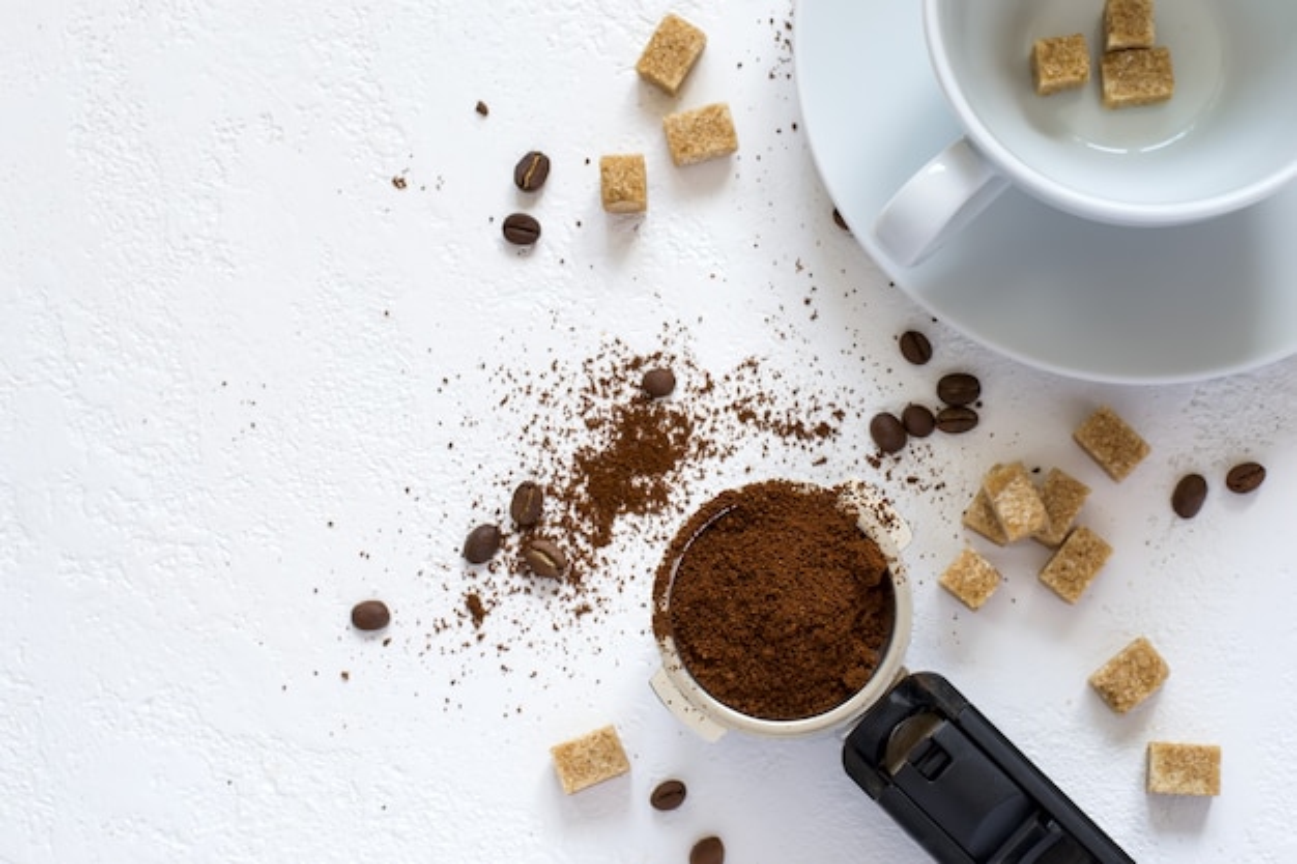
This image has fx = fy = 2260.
1. Quick one: is the coffee grounds in portafilter under 140 mm wide?
yep
2. Along the viewing direction, how far away is the brown sugar cube near (670, 54) in mm?
563 mm
3. How wide must the gripper open to fit around the brown sugar cube near (670, 54) in mm?
13 mm
4. How far from the coffee grounds in portafilter near (775, 599) is the brown sugar cube near (670, 54) in mm?
139 mm
